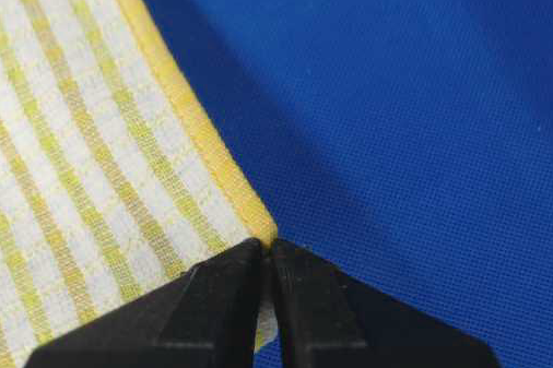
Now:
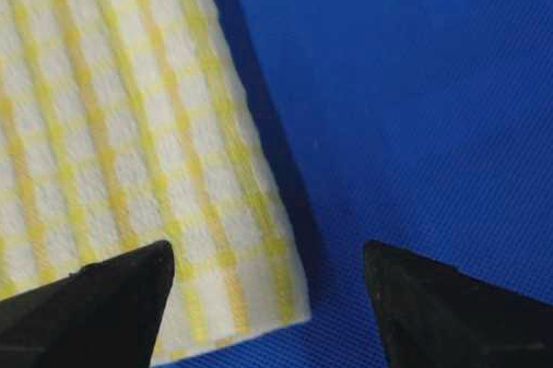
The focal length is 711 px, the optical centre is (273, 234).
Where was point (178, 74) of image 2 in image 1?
out of view
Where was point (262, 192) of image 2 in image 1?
out of view
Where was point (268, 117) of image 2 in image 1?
out of view
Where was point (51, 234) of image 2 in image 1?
out of view
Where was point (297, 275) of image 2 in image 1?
out of view
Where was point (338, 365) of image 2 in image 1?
out of view
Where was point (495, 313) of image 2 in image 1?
on the gripper
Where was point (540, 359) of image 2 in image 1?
on the gripper
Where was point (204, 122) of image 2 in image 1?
out of view
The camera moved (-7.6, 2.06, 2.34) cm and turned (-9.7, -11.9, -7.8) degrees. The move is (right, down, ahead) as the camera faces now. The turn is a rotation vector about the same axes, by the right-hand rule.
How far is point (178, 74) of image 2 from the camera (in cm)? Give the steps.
Match in image 1: out of view, so can't triangulate
Estimated depth ≈ 20.1 cm
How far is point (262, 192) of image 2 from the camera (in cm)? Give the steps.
Match in image 1: out of view, so can't triangulate
Estimated depth ≈ 19.2 cm
